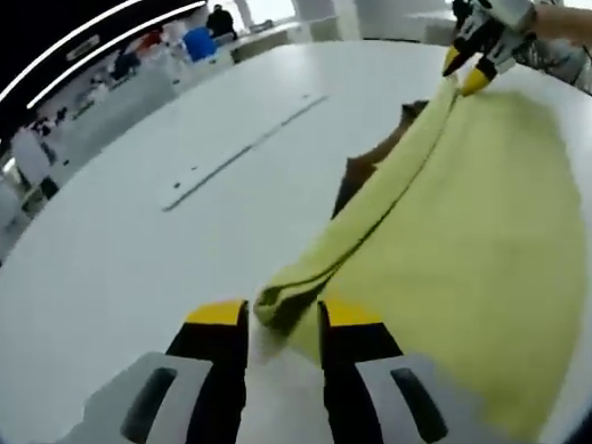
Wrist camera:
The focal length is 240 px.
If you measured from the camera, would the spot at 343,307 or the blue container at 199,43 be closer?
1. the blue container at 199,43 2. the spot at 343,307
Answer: 2
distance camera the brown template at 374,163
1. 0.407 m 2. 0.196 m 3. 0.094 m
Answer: 2
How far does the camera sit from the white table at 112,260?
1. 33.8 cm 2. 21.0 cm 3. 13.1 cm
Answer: 2
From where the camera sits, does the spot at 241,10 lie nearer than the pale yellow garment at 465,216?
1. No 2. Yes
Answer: 1
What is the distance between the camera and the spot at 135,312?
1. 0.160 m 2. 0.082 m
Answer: 1
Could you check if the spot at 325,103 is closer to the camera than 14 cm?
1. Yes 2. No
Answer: 2
